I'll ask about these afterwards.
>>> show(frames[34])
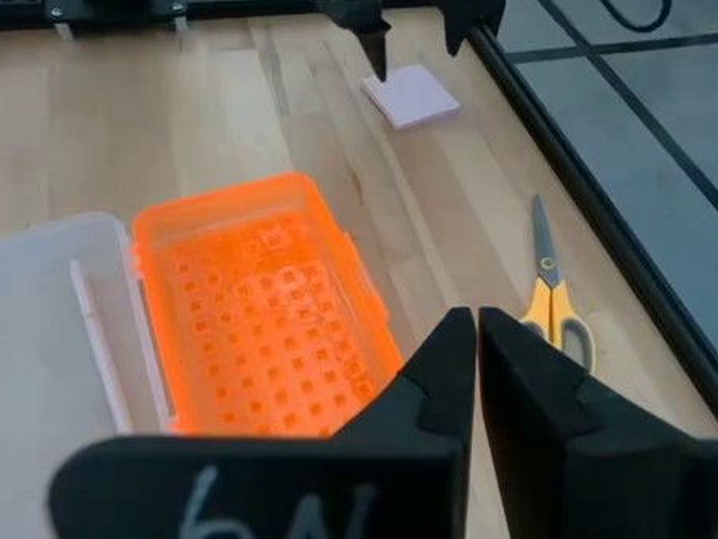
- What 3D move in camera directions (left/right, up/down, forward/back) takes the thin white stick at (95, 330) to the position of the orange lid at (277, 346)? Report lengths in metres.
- Right: 0.117 metres, down: 0.013 metres and forward: 0.018 metres.
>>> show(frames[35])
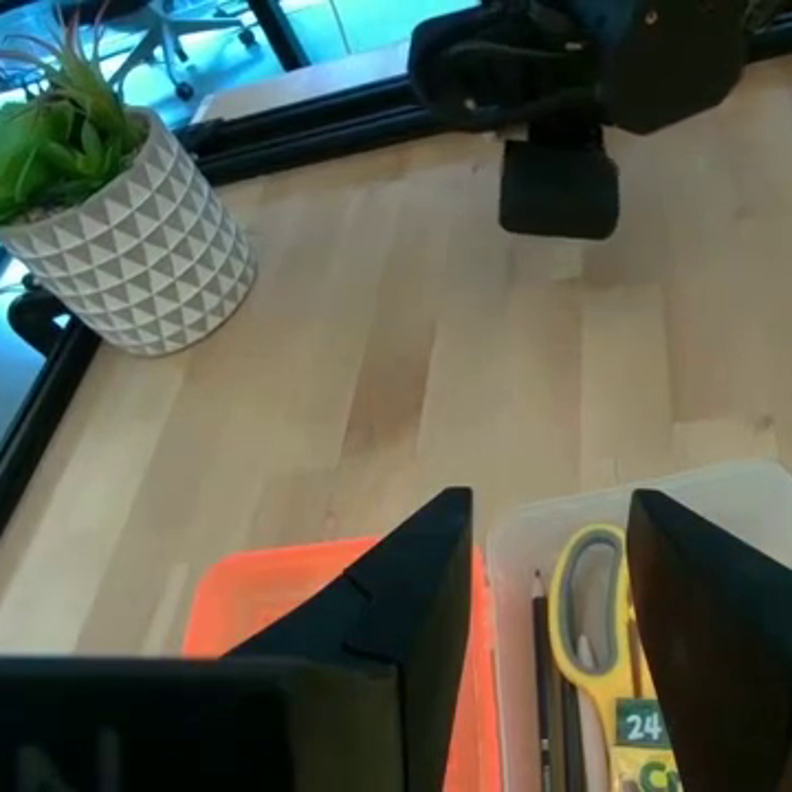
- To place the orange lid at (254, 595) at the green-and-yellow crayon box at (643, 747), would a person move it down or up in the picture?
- Down.
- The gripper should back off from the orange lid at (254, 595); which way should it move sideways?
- Right.
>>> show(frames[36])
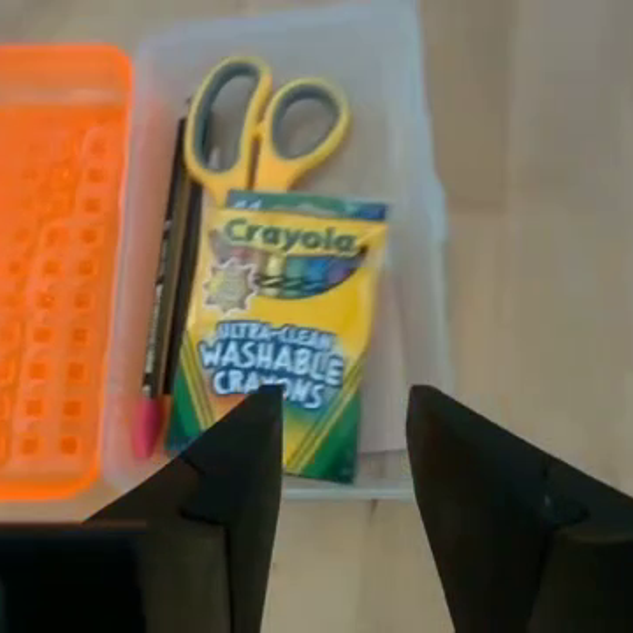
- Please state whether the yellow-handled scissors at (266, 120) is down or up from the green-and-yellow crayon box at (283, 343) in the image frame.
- Up.
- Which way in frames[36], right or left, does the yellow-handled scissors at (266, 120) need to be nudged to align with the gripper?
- Right.
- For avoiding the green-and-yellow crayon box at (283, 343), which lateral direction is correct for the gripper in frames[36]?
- Right.
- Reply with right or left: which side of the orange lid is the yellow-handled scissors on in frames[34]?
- Right.
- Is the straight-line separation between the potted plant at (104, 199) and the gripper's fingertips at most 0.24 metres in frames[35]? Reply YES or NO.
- NO.
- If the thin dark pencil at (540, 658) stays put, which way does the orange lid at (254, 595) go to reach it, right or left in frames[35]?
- Right.
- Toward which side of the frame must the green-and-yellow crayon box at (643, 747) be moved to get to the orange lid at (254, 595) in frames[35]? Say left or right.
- Left.
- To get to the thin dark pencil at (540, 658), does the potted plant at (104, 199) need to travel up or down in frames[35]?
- Down.
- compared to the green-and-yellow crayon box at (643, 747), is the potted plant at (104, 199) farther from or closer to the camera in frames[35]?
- Farther.
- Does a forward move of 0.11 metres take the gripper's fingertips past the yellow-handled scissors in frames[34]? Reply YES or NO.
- NO.
